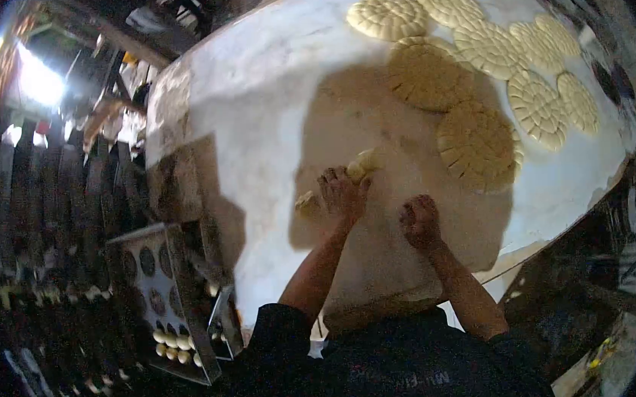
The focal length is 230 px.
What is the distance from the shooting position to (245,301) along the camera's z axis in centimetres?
58.1

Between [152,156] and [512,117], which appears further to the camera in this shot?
[152,156]

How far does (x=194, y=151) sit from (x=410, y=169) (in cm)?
66.1

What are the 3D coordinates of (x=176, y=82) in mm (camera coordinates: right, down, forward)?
(-624, -508, 791)

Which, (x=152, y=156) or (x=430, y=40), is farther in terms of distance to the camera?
(x=152, y=156)

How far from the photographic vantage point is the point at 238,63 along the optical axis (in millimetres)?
697

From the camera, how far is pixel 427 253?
18.71 inches

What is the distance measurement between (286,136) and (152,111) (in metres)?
0.731

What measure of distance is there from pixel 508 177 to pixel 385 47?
484 millimetres

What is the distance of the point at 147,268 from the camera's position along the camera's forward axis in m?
0.530

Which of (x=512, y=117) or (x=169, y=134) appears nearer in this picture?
(x=512, y=117)

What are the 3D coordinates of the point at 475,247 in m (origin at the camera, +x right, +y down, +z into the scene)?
(0.374, 0.119, 0.454)

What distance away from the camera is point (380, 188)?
0.510 metres

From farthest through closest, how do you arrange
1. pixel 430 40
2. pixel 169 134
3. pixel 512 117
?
1. pixel 169 134
2. pixel 430 40
3. pixel 512 117

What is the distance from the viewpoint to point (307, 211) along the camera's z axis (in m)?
0.555

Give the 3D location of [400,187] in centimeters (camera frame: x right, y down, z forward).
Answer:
(18.4, -2.5, 49.9)

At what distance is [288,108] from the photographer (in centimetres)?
62.0

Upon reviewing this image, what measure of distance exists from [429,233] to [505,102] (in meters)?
0.430

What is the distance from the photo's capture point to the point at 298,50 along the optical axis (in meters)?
0.634

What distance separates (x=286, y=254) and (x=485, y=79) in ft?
2.424

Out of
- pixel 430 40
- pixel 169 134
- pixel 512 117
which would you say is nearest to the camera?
pixel 512 117

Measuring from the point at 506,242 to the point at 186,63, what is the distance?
1332 mm

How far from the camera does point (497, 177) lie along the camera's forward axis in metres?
0.438
